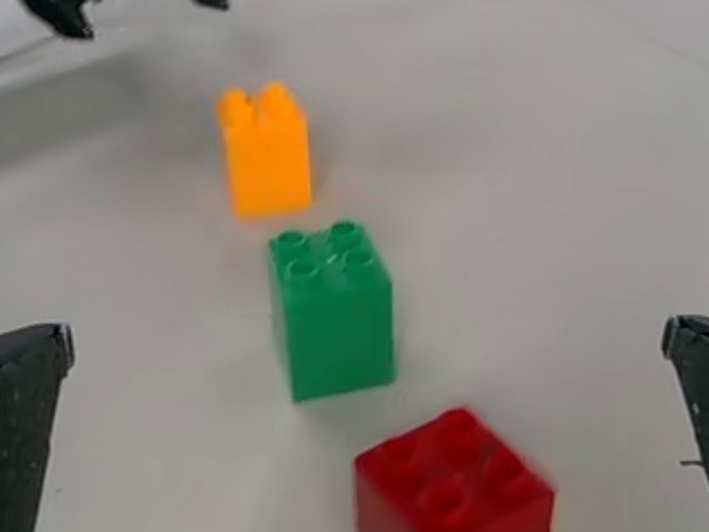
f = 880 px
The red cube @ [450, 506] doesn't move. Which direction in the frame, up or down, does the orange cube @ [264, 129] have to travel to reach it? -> down
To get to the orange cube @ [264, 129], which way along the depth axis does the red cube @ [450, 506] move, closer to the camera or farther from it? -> farther
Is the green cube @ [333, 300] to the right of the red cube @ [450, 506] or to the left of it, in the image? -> left
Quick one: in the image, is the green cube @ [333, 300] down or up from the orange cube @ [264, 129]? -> down
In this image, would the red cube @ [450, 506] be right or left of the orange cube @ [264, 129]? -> right
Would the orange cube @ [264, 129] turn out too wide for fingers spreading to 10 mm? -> yep
